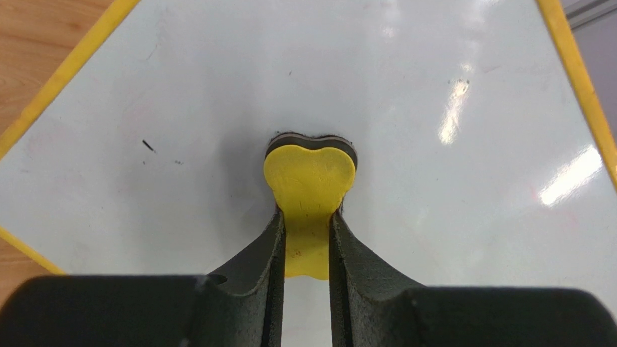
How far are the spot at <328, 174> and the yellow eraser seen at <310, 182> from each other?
A string stretched from the spot at <328, 174> to the yellow eraser seen at <310, 182> would measure 0.3 inches.
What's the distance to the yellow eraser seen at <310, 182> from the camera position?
Seen from the camera, the yellow eraser seen at <310, 182> lies at a depth of 5.1 inches.
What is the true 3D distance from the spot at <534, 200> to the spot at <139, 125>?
The distance of the spot at <534, 200> from the spot at <139, 125> is about 7.4 inches.
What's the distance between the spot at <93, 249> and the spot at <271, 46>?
Between the spot at <93, 249> and the spot at <271, 46>, the distance is 6.2 inches.
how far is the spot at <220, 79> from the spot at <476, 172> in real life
As the crow flies, the spot at <476, 172> to the spot at <220, 79> is 4.8 inches.
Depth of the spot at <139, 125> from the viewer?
The spot at <139, 125> sits 5.7 inches from the camera.
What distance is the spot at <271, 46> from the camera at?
From the viewpoint of this photo, the spot at <271, 46> is 4.8 inches away.
